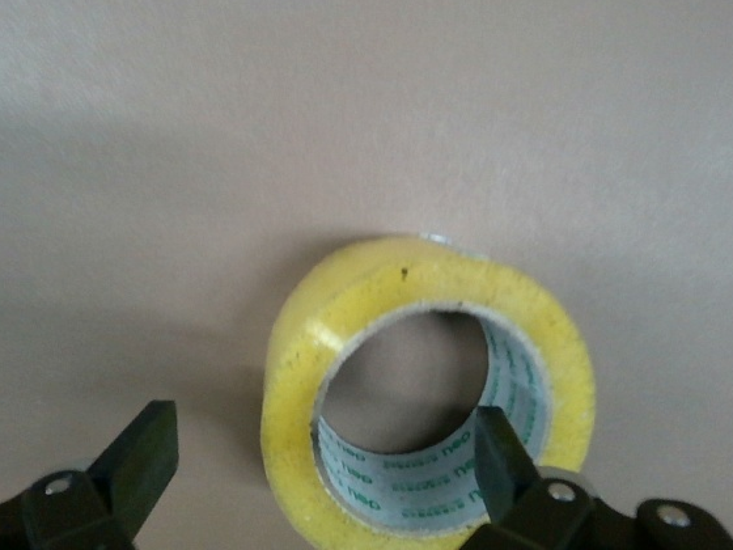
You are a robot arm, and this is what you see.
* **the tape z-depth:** 6.7 inches
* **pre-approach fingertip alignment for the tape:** Right by 0.3 inches / down by 1.0 inches
